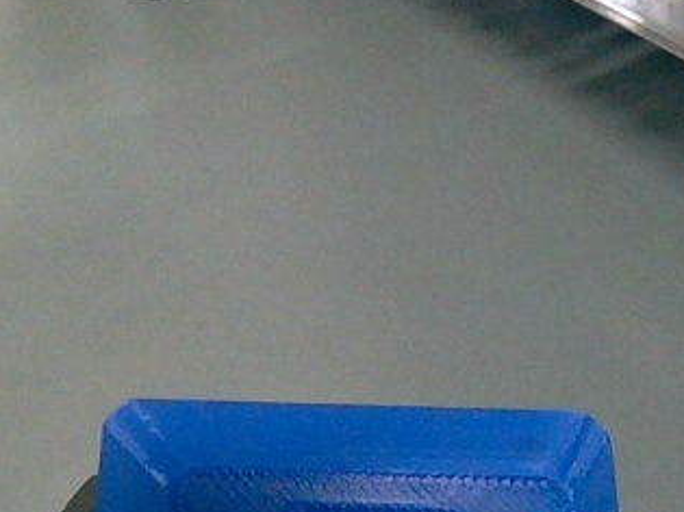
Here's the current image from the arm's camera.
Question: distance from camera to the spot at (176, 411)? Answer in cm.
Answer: 7.4 centimetres

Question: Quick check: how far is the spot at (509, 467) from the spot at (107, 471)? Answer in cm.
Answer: 3.3 centimetres

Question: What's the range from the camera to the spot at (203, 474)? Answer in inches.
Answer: 2.7 inches

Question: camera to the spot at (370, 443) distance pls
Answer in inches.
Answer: 2.8 inches

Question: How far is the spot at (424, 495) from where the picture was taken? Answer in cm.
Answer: 6.9 centimetres

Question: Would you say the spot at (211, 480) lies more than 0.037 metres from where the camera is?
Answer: yes

